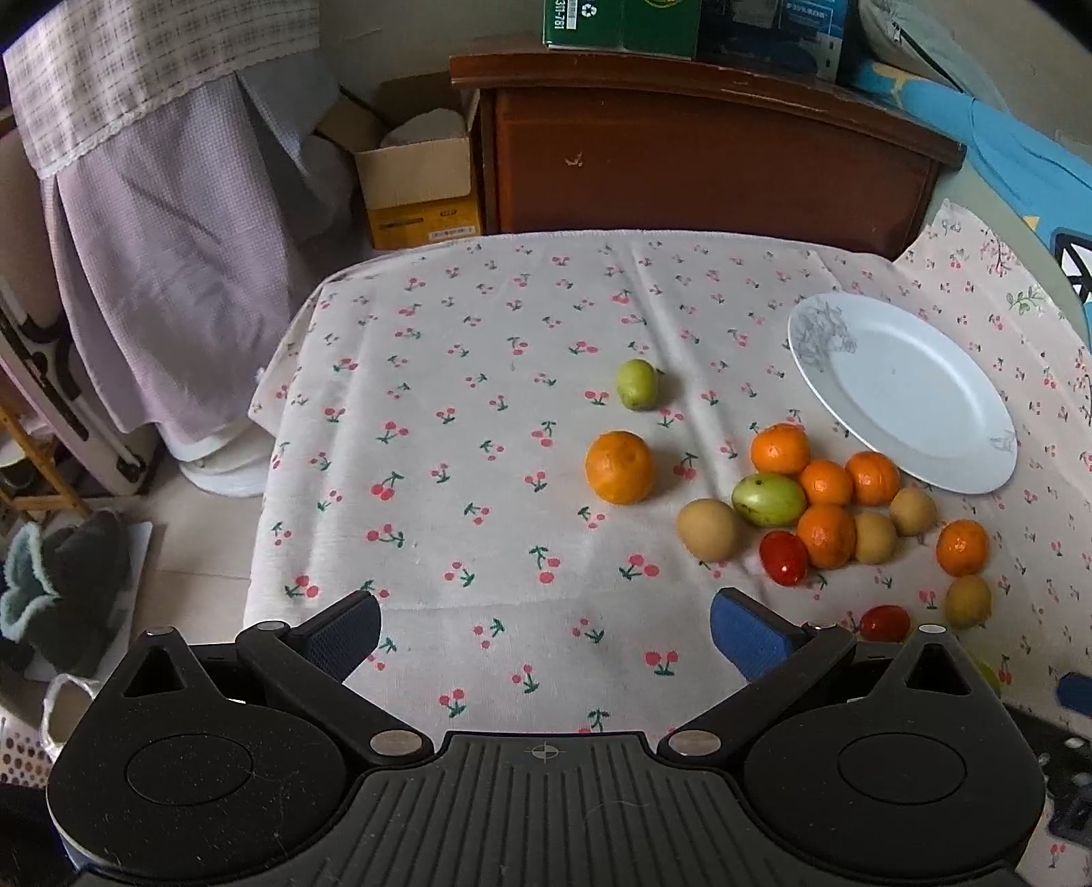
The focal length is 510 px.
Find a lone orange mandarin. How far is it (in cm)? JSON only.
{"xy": [620, 468], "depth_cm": 23.4}
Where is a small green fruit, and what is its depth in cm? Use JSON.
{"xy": [636, 385], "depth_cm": 28.0}
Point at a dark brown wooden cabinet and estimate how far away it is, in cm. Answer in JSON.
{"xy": [682, 163], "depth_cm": 37.0}
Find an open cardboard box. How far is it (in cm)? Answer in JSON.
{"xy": [416, 183], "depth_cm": 48.1}
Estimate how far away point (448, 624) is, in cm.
20.9
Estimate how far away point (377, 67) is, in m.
0.568
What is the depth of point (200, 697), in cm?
6.0
